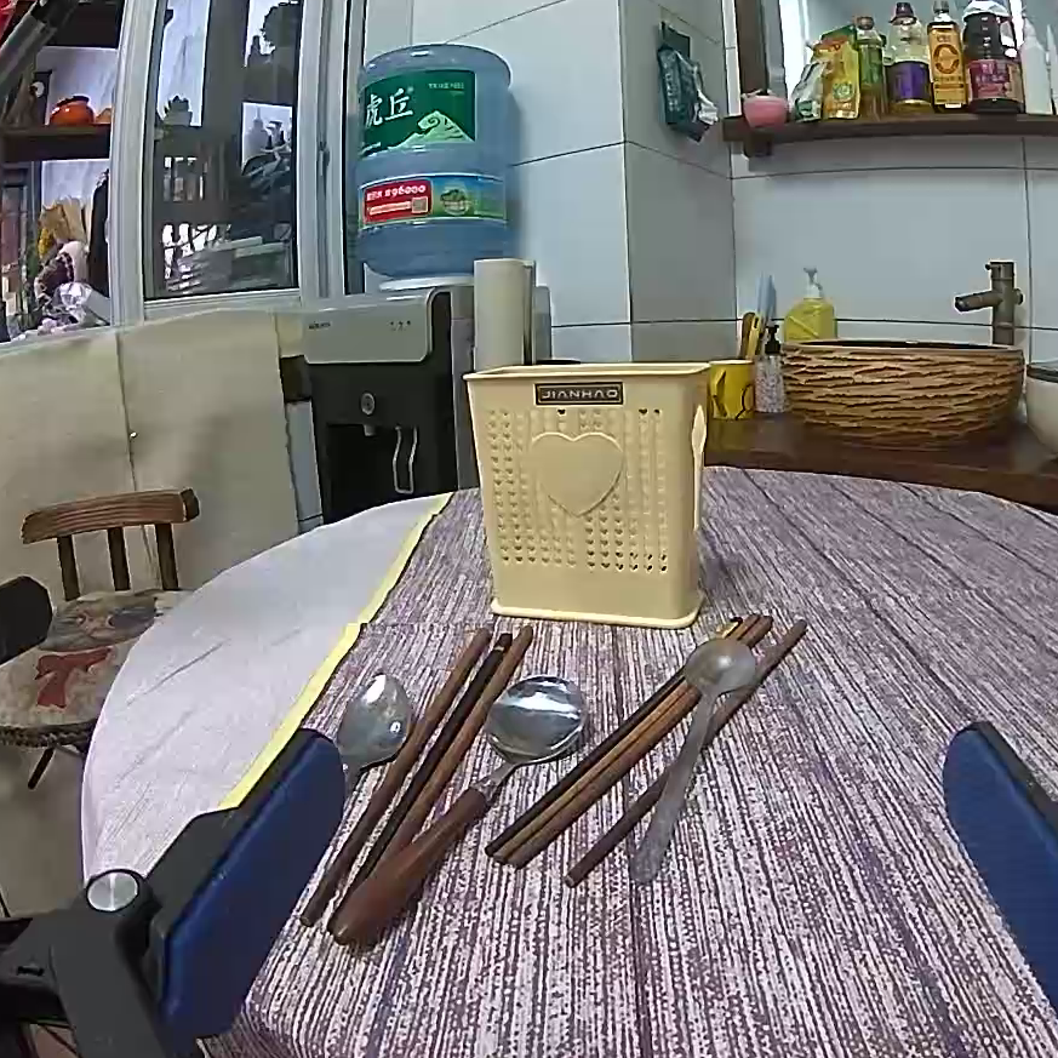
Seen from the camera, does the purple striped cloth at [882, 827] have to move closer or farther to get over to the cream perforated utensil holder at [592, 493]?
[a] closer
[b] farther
[b]
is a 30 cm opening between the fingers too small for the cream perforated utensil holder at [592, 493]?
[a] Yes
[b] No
[b]
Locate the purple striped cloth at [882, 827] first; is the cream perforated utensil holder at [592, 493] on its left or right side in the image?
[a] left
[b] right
[a]
